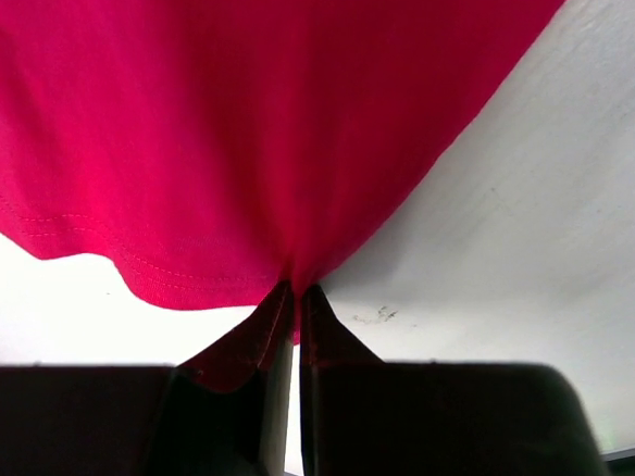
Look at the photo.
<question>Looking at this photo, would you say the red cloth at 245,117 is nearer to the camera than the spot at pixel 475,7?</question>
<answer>no</answer>
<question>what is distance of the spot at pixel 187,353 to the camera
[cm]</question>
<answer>roughly 21 centimeters</answer>
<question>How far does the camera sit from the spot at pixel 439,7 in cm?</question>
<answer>roughly 7 centimeters</answer>
